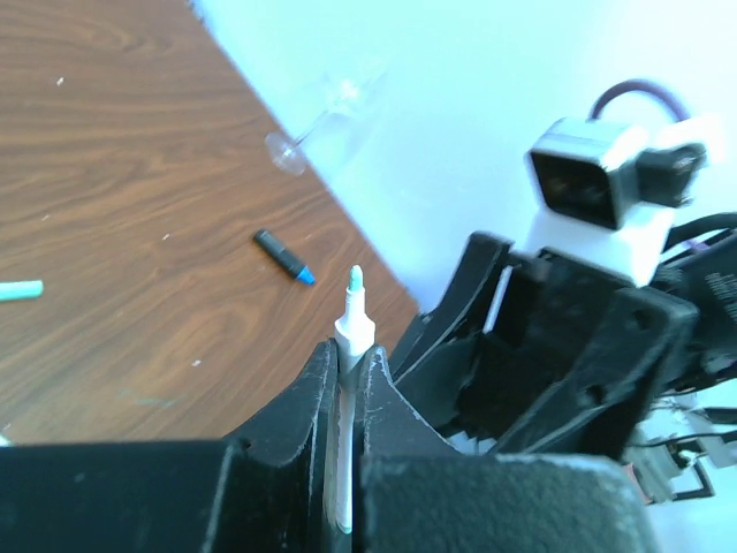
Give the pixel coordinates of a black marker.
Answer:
(285, 257)

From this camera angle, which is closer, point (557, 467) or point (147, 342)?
point (557, 467)

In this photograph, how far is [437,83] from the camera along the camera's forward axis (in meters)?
0.722

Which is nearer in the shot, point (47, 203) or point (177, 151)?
point (47, 203)

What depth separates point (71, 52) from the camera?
0.492 metres

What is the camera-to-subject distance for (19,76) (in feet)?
1.393

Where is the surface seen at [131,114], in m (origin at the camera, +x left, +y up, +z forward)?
(0.281, 0.191, 0.512)

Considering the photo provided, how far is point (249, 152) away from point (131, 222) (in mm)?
261

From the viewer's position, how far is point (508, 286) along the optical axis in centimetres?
22.3

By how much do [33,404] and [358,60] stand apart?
0.673m

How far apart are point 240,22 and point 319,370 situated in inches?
34.44

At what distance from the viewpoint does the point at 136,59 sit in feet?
1.868

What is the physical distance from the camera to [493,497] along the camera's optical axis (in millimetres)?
34

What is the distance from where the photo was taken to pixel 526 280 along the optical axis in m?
0.216

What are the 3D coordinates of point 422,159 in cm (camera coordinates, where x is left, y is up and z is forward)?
(-7.9, 20.8, 77.3)

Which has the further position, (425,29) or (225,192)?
(425,29)

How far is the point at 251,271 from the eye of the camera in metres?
0.528

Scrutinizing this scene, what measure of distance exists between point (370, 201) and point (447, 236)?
15.7 cm
